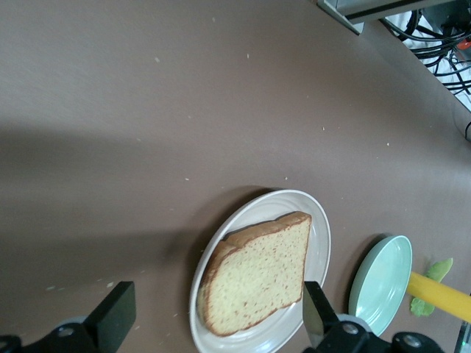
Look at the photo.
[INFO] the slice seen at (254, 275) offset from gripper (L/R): right 0.026 metres
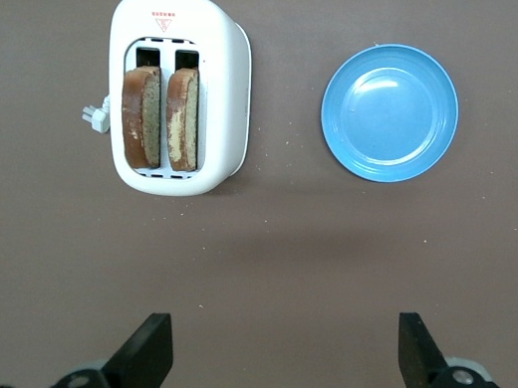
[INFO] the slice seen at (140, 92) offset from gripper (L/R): left 0.152 metres
